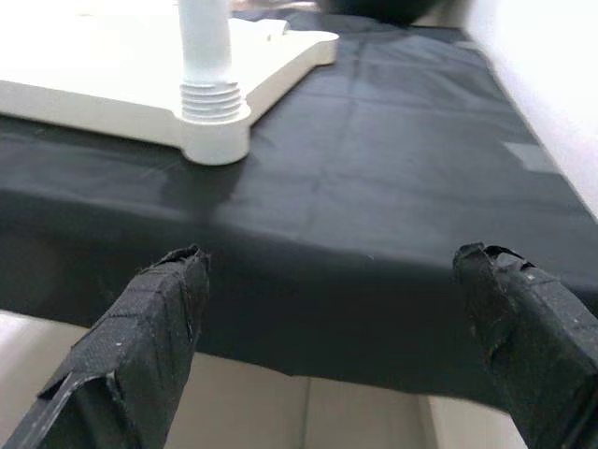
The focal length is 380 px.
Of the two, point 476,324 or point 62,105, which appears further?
point 62,105

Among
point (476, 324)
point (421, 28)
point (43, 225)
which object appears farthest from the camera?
point (421, 28)

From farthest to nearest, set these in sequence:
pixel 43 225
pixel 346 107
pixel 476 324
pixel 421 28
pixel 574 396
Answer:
1. pixel 421 28
2. pixel 346 107
3. pixel 43 225
4. pixel 476 324
5. pixel 574 396

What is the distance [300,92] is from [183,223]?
25.4 centimetres

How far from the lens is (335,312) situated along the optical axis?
8.93 inches

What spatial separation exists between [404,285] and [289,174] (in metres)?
0.116

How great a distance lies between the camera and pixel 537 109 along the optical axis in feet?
1.592

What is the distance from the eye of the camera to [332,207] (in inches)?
9.77

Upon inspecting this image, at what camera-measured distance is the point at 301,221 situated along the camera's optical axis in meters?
0.235

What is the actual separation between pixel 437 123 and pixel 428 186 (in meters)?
0.134

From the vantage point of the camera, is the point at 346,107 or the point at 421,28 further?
the point at 421,28

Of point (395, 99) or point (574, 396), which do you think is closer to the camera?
point (574, 396)

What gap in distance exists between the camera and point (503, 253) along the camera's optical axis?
0.297 ft

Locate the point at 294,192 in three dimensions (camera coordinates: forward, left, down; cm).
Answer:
(26.0, 0.3, -1.9)

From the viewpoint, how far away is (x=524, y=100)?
520 millimetres

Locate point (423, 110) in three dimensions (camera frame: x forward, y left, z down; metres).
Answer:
(0.406, -0.134, -0.118)

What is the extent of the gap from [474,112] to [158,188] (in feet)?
1.127

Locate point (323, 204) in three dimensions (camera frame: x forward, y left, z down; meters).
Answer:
(0.249, -0.016, -0.010)

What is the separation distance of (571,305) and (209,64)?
0.246 meters

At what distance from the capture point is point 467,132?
14.46 inches

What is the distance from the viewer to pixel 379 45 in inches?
24.70

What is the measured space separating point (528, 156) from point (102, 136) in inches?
14.39

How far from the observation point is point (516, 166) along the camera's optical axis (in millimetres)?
315
